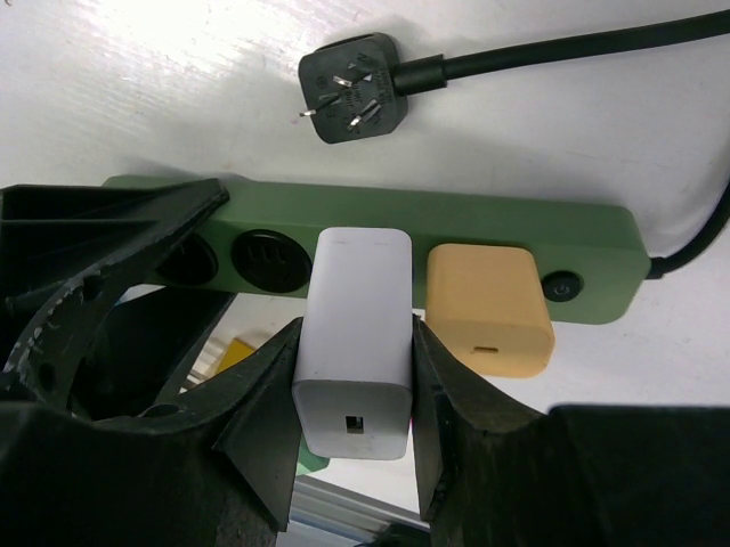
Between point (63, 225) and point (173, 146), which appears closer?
point (63, 225)

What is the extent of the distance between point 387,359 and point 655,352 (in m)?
0.19

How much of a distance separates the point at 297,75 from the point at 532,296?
125 millimetres

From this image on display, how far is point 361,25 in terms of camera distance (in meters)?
0.17

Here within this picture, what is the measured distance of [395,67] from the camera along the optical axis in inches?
6.38

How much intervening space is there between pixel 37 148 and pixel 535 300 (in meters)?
0.24

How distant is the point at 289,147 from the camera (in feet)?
0.65

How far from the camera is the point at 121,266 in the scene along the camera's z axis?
0.15 meters

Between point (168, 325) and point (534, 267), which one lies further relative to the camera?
point (168, 325)

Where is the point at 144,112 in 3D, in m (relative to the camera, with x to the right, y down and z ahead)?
(-0.102, -0.071, 0.198)

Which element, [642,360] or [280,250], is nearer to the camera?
[280,250]

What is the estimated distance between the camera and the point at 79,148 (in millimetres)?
214

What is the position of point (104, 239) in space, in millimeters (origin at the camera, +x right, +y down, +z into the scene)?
(-100, -12, 164)

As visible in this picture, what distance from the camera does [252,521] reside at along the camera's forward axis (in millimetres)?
81

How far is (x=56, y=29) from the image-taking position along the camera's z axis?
181 millimetres

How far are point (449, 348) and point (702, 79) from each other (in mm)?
133

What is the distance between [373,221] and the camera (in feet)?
0.60

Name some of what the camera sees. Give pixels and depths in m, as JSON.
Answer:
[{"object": "orange charger", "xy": [487, 307], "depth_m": 0.149}, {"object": "green power strip", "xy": [455, 223], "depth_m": 0.180}, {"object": "loose black three-pin plug", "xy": [351, 100], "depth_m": 0.164}]
